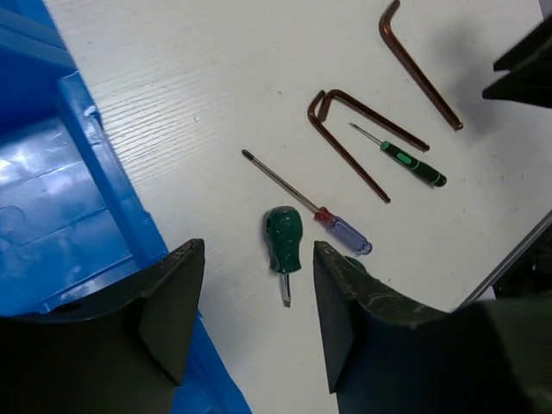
Operator: Is the green screwdriver at [282, 220] inside 30cm of the manipulator's finger tips?
Robot: Yes.
Operator: Does aligning the hand with the thin black-green screwdriver at [426, 172] involve moving right?
Robot: Yes.
Operator: How far should the hand move laterally to line up with the blue-handled screwdriver at [338, 228], in centimeters?
Robot: 7.5cm to the right.
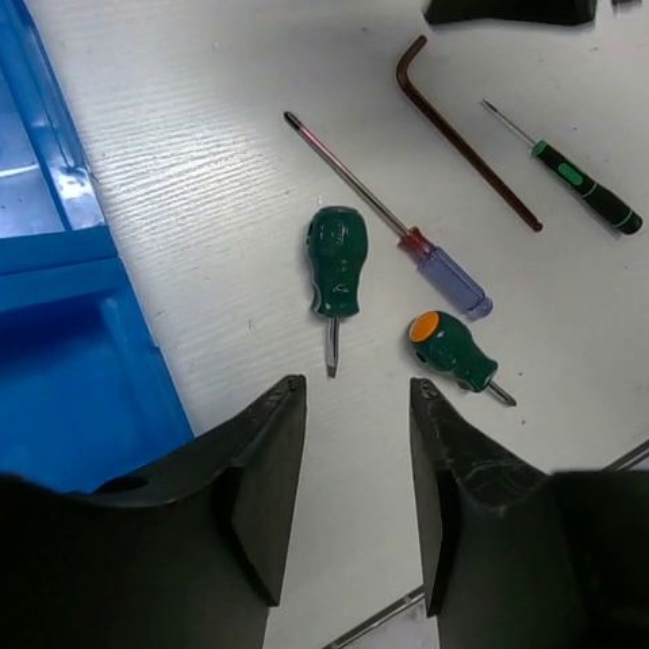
Operator: Is the green screwdriver at [338, 230] inside 25cm of the manipulator's finger tips?
Robot: Yes.
Operator: Does aligning the hand with the blue-handled screwdriver at [437, 267] involve moving right?
Robot: Yes.
Operator: How far should the hand move laterally to line up with the thin black-green screwdriver at [603, 202], in centimeters?
Robot: 16.5cm to the right.
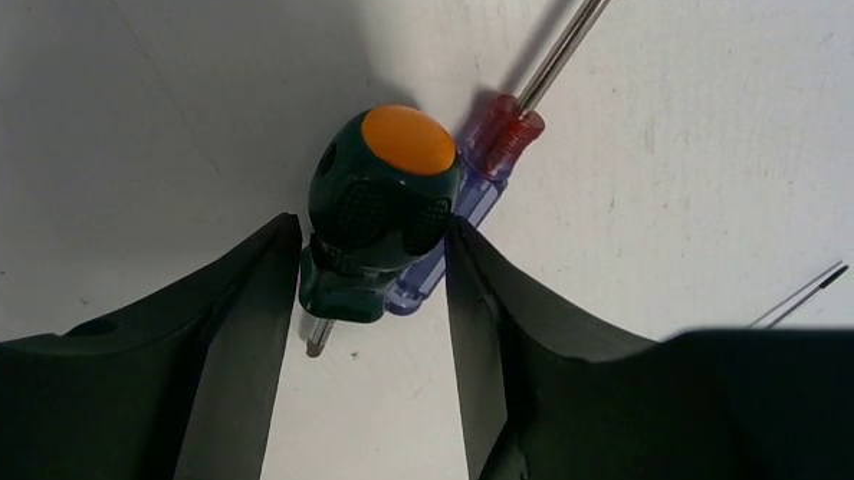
Operator: Is the thin screwdriver at [513, 124] inside 3.2cm of the manipulator's finger tips?
Robot: No.
Operator: How far should the hand move laterally to line up with the orange cap at [401, 135], in centimeters?
Robot: 0.8cm to the right.
